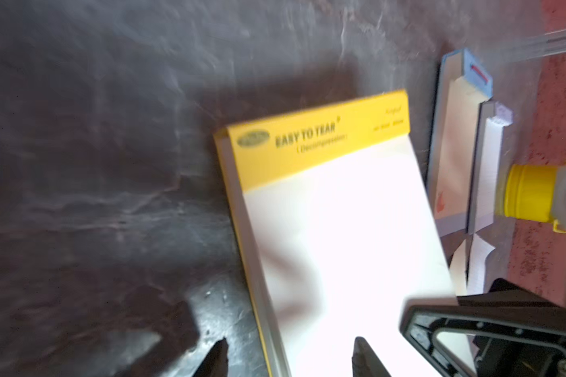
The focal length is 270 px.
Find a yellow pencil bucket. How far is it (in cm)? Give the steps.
Location: (531, 182)
Edges: (528, 220), (531, 165)
Apparent size = √((531 - 528)² + (220 - 165)²) = 55 px
Physical size ≈ 8.8 cm
Depth = focal length × physical size / apparent size = 270 × 8.8 / 55 = 43.2 cm
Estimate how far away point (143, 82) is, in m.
0.080
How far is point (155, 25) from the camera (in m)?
0.080
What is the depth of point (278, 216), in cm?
9.5
